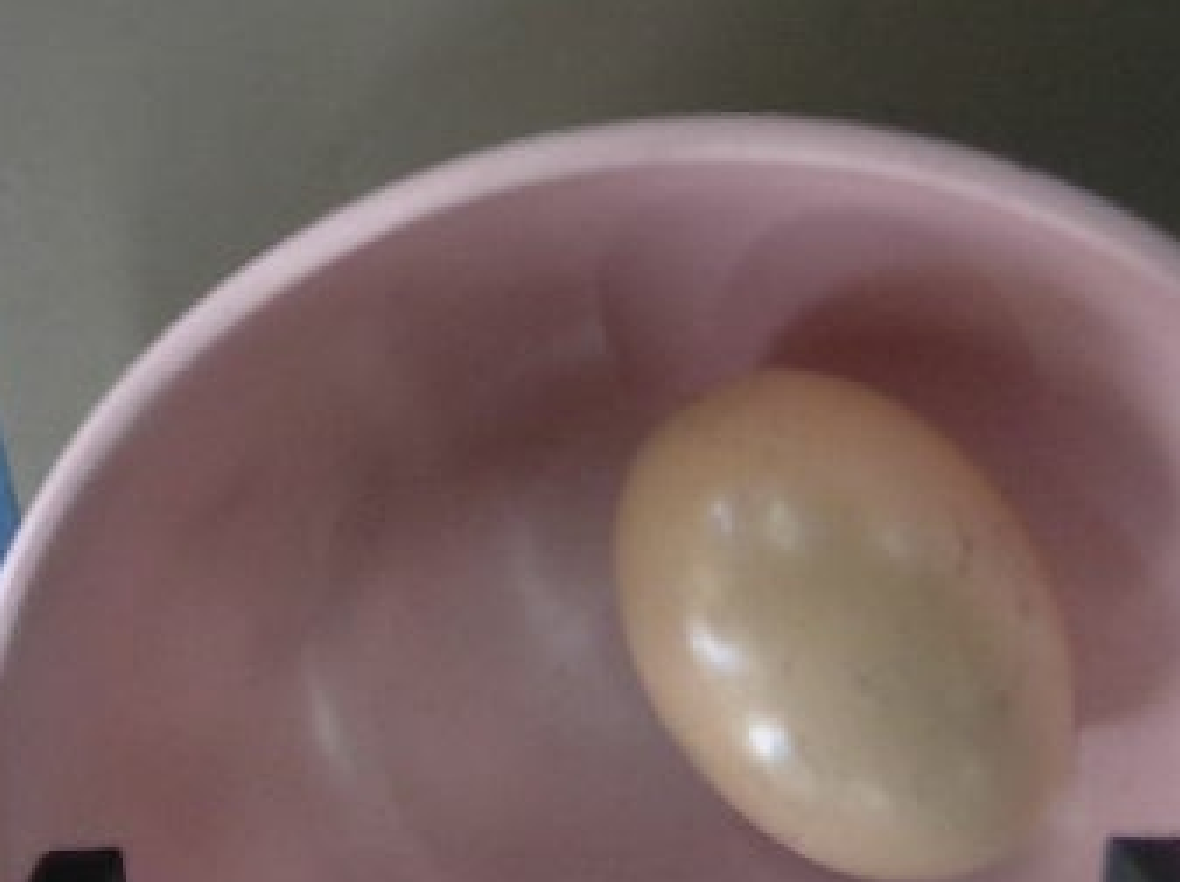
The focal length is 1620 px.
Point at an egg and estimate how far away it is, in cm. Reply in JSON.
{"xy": [845, 638], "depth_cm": 15.8}
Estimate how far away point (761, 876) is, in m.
0.198
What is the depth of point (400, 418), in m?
0.177
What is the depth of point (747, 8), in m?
0.178
